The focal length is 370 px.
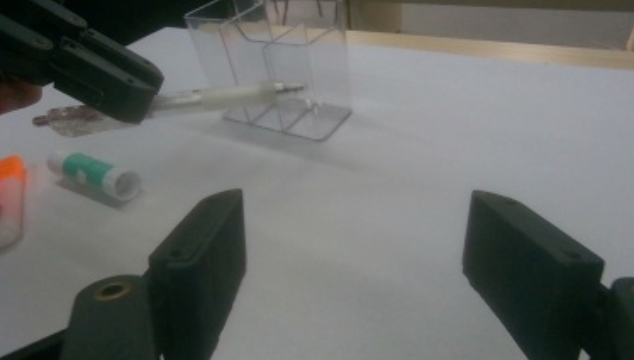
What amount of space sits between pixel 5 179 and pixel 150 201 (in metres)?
0.142

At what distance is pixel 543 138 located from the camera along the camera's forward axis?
28.6 centimetres

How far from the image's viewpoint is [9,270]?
259mm

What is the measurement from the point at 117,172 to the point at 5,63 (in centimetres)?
14.5

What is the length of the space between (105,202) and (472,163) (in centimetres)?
29.2

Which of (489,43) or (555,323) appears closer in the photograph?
(555,323)

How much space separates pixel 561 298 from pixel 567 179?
0.225 metres

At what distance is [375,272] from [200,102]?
0.135 metres

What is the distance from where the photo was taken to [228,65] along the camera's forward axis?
0.323 m

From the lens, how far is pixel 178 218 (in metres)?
0.275

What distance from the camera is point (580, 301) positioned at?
0.215 ft

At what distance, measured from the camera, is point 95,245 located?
266mm

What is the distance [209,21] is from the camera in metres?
0.300

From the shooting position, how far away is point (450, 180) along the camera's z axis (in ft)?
0.867

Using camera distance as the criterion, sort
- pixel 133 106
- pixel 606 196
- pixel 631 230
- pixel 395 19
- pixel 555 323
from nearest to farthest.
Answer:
pixel 555 323 → pixel 133 106 → pixel 631 230 → pixel 606 196 → pixel 395 19

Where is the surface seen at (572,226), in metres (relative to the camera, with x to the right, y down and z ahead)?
(0.155, 0.028, 0.220)

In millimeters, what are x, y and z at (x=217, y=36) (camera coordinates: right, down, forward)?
(-81, -118, 306)

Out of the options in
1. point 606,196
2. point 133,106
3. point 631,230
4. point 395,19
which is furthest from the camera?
point 395,19

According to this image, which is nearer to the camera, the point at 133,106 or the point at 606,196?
the point at 133,106

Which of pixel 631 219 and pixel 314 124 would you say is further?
pixel 314 124

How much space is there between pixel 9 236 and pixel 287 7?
286 mm

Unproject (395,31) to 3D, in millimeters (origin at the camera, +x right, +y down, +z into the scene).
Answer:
(484, -909, 2269)

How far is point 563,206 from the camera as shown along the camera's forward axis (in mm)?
232
